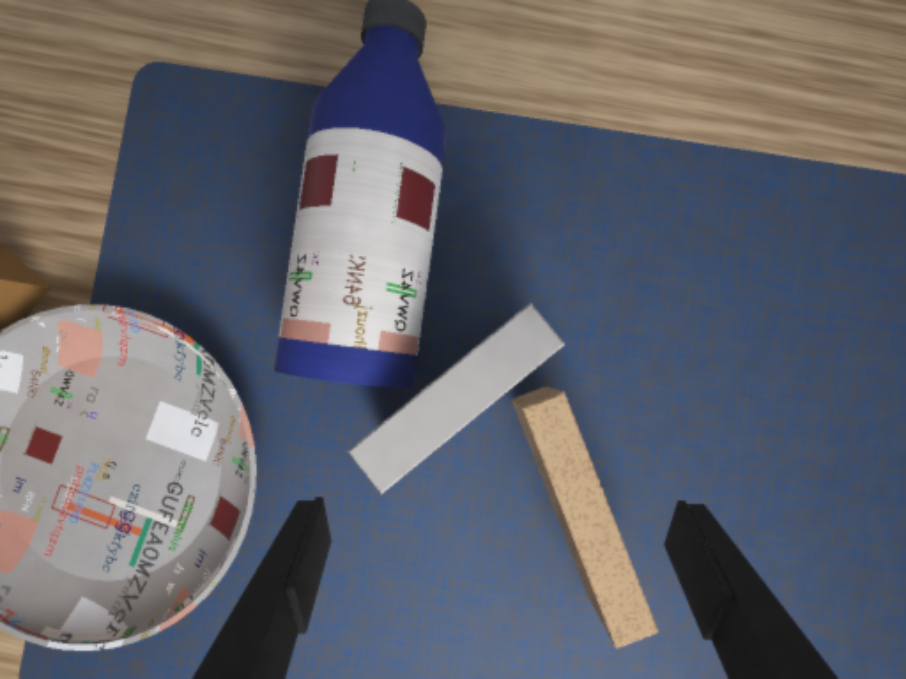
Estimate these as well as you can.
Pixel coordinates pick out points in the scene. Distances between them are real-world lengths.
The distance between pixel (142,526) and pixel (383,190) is 21.7 centimeters.
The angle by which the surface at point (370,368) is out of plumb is 60 degrees.
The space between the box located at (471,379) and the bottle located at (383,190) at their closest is 0.4 centimeters.
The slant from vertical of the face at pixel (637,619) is 90 degrees.
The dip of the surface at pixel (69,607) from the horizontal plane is 31 degrees.
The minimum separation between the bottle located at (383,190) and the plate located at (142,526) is 3.0 centimeters.
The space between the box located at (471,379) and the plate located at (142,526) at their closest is 5.9 centimeters.
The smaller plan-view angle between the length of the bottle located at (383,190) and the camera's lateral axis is 83 degrees.
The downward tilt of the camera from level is 87 degrees.
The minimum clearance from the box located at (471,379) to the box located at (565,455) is 1.2 centimeters.
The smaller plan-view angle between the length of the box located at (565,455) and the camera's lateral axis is 69 degrees.
